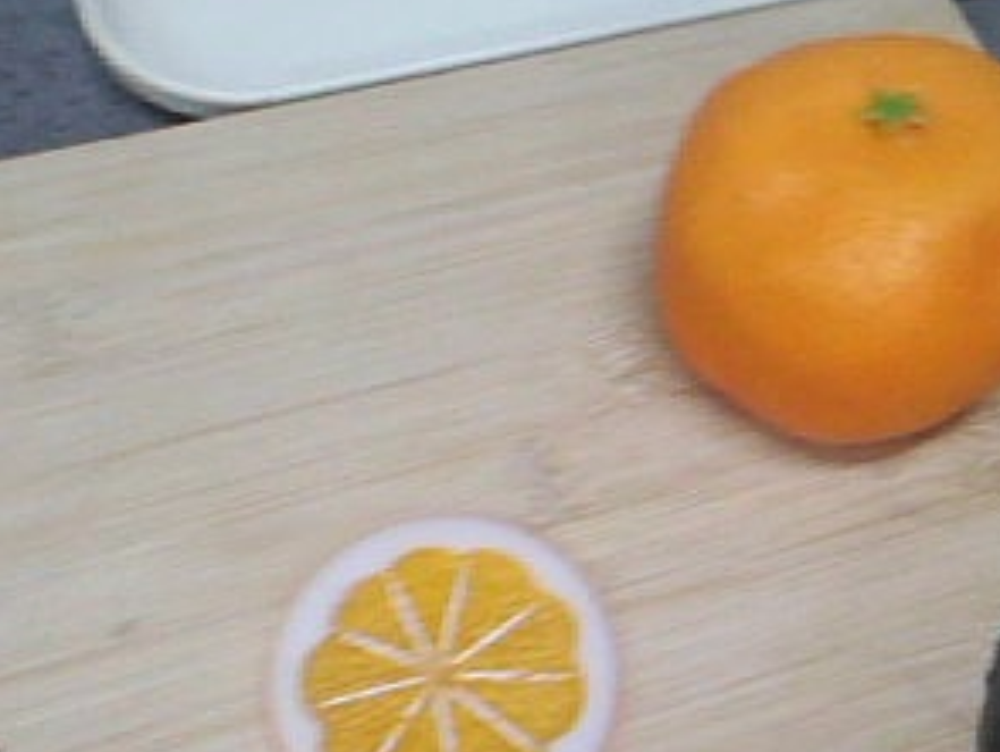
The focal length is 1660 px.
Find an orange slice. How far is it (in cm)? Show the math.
Pixel: (447, 658)
Opposite edges: (273, 685), (613, 685)
Span in the image = 613 - 273 = 340 px
Physical span ≈ 5.6 cm
Depth = focal length · physical span / span in the image = 1660 · 5.6 / 340 = 27.3 cm
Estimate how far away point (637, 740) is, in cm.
27.5
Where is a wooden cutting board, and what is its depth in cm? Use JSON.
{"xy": [32, 427], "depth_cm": 29.6}
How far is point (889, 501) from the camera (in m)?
0.306
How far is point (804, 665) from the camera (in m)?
0.286
